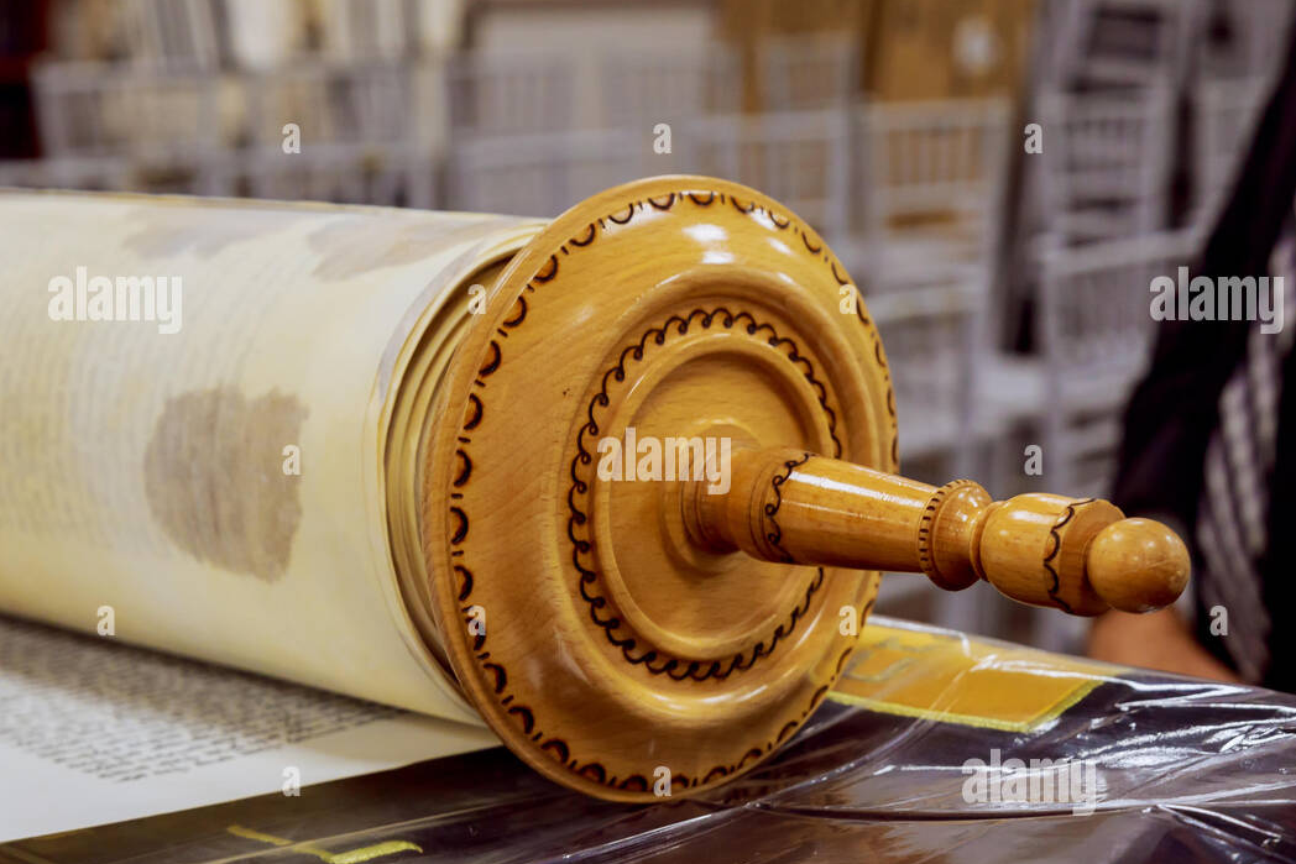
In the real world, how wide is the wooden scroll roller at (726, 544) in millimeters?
175mm
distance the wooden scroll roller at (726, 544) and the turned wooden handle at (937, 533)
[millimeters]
71mm
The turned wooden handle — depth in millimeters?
757mm
